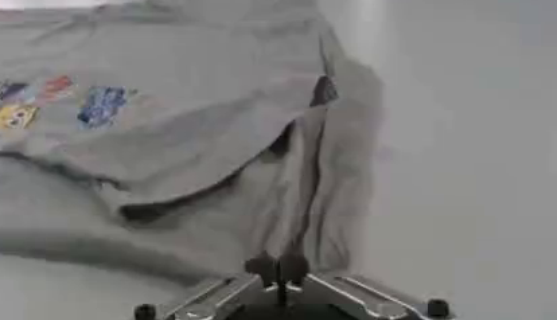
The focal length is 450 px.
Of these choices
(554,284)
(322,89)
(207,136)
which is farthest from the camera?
(322,89)

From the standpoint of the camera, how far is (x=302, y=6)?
1.680 feet

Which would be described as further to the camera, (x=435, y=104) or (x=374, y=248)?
(x=435, y=104)

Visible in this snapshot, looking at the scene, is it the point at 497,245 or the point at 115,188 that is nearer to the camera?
the point at 497,245

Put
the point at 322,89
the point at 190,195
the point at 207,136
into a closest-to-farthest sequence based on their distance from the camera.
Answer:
1. the point at 190,195
2. the point at 207,136
3. the point at 322,89

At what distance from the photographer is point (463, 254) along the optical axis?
0.25 m

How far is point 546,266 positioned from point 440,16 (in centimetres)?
32.6

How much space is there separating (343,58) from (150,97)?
0.18 meters

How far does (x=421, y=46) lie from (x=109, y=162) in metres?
0.31

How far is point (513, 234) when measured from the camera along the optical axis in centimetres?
25.6

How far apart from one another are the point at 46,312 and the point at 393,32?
0.40 meters

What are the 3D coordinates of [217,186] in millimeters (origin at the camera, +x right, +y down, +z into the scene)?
(-40, 17, 291)

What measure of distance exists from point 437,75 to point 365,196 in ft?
0.55

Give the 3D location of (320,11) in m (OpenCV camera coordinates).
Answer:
(0.047, -0.165, 0.502)

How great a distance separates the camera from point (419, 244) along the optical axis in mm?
252

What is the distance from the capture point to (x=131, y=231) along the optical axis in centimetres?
26.1

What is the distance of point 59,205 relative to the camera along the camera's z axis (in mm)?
285

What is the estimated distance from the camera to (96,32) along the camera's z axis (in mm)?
486

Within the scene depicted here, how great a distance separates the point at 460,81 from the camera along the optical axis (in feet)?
1.26

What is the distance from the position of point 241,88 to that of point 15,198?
0.629 ft

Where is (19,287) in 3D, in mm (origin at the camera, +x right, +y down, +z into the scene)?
(-142, 70, 237)

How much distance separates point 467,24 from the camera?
469 mm
